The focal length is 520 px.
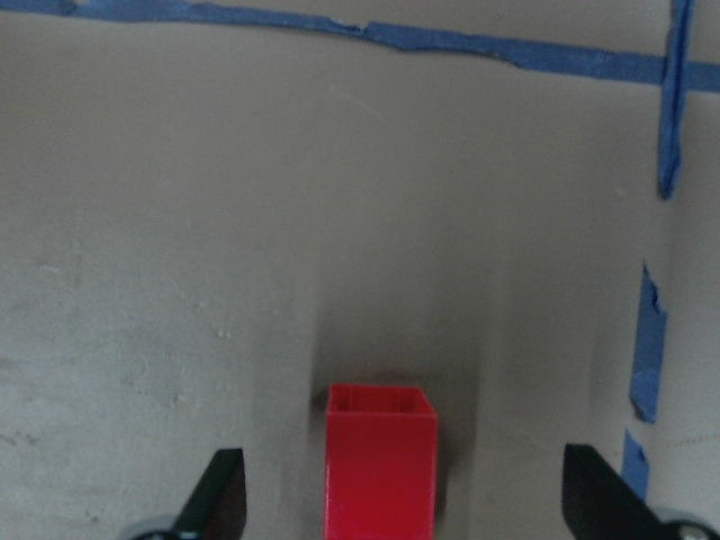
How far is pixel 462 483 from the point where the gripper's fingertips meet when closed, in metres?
0.034

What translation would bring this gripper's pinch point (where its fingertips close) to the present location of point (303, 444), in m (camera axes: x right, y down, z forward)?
(-0.032, 0.002, 0.017)

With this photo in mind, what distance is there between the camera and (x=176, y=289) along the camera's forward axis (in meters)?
0.173

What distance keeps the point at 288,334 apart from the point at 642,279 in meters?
0.121

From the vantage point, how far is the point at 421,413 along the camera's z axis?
0.156m

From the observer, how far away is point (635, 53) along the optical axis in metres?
0.174

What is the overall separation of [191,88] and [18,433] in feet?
0.421

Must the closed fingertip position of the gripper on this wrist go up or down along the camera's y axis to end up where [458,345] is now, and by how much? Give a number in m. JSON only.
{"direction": "up", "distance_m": 0.032}

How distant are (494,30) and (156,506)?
195 mm

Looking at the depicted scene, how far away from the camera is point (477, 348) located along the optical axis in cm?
17.7

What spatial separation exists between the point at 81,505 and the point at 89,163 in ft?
0.375

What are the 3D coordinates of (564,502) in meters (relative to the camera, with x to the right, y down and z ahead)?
(0.056, 0.065, 0.145)

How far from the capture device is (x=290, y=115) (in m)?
0.171

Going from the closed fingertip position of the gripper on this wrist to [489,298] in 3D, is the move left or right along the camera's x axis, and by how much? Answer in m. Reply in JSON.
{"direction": "right", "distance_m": 0.031}

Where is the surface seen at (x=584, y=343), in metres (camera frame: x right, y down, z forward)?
(0.076, 0.025, 0.178)

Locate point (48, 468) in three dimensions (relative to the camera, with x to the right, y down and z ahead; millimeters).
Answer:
(-105, 67, 174)

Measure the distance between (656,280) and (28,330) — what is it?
211 mm

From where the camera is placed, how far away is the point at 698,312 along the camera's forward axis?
0.179 metres

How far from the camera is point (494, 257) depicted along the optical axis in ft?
0.576

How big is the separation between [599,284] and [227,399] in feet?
0.430

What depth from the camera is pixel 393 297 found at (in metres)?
0.175

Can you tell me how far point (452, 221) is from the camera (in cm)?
17.5
